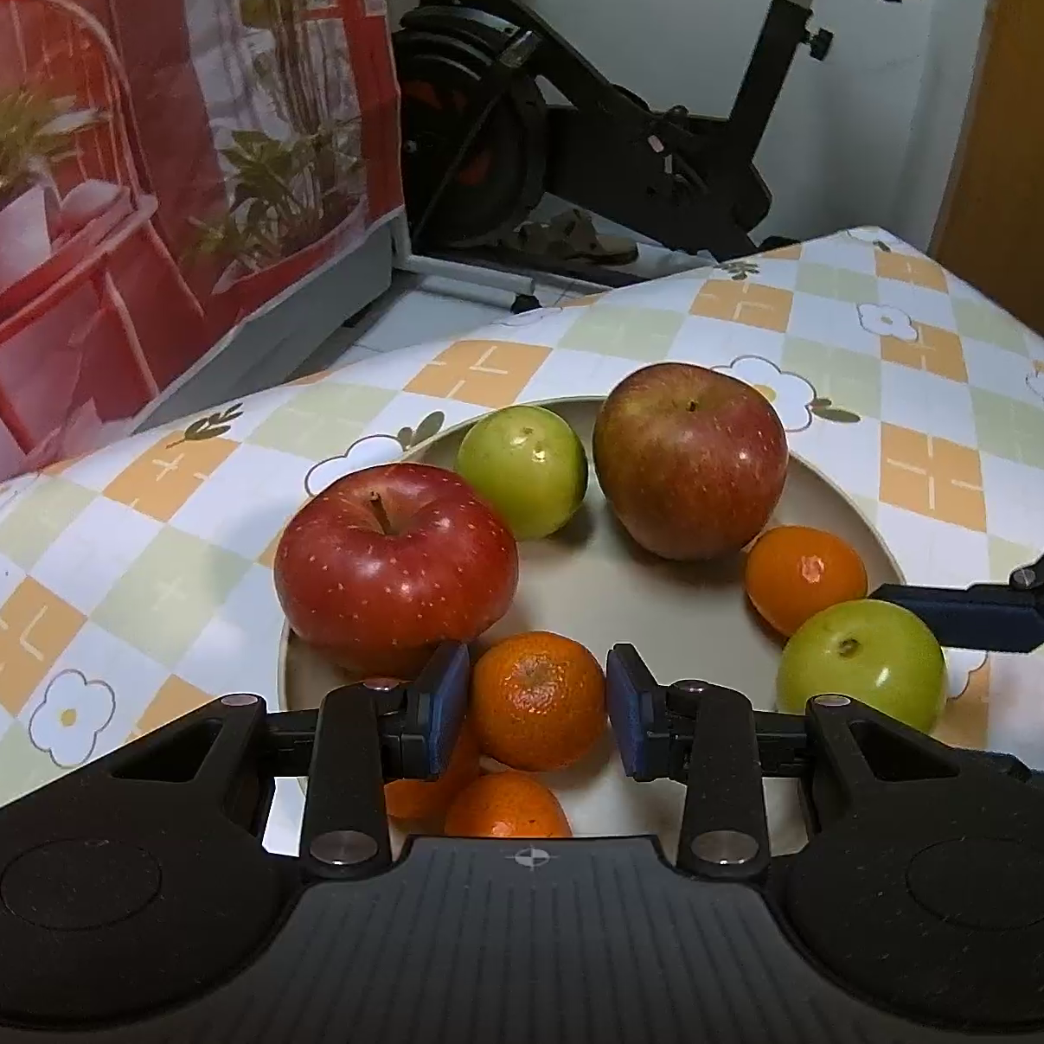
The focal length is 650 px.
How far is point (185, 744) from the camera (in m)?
0.082
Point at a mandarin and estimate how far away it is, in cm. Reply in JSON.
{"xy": [537, 698], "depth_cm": 14.7}
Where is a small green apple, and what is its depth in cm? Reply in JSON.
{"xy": [522, 470], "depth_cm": 20.4}
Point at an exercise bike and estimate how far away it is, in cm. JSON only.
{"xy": [634, 118], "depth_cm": 77.8}
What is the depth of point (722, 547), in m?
0.198
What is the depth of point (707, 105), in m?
1.059
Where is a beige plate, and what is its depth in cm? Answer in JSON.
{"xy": [831, 509], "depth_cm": 21.1}
